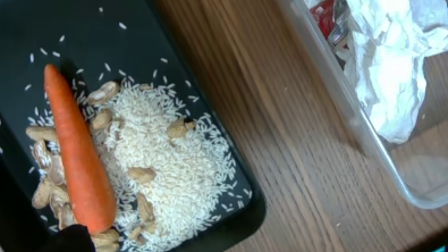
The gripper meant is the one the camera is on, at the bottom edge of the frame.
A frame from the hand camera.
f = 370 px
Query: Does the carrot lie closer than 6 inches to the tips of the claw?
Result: No
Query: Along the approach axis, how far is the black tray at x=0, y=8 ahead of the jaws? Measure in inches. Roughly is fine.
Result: 9 inches
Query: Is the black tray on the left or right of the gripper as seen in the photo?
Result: Left
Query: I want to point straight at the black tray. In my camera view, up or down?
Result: Up
